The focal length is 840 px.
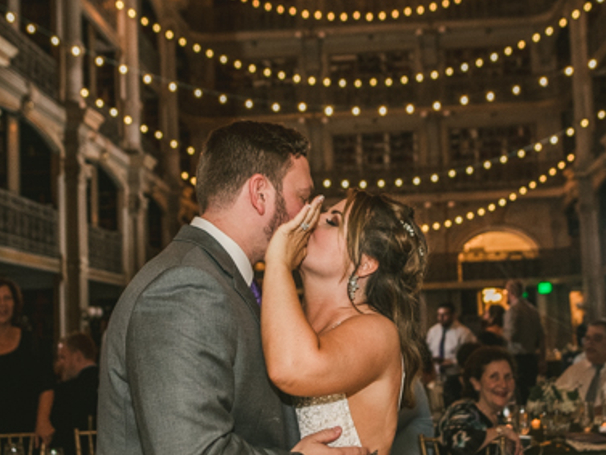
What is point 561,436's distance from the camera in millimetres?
5173

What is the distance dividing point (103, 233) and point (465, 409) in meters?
13.7

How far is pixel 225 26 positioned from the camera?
2510cm

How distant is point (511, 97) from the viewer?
24813 millimetres

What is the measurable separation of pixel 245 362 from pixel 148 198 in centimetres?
1902

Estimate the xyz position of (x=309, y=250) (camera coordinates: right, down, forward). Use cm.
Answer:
(2, 6, 206)

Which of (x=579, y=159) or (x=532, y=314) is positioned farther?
(x=579, y=159)

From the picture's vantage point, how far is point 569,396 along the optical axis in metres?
5.23

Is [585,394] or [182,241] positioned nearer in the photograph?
[182,241]

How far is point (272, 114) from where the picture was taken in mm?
24722

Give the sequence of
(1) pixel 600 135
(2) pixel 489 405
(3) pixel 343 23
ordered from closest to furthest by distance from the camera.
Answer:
(2) pixel 489 405 < (1) pixel 600 135 < (3) pixel 343 23

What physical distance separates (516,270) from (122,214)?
11.8 metres

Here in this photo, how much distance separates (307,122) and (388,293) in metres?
23.2

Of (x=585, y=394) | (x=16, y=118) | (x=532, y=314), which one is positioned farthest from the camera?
(x=16, y=118)

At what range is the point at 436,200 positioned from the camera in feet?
80.9

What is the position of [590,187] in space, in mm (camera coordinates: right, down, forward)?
(7184, -994, 20906)

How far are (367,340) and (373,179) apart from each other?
23.2 metres

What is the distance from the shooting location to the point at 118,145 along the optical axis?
1757 centimetres

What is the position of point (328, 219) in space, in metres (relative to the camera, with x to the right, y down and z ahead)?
(0.06, -0.02, 2.09)

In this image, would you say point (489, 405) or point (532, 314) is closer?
point (489, 405)

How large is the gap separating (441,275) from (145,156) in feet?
32.5

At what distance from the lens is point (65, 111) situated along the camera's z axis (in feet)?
48.3

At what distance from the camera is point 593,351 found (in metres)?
6.28
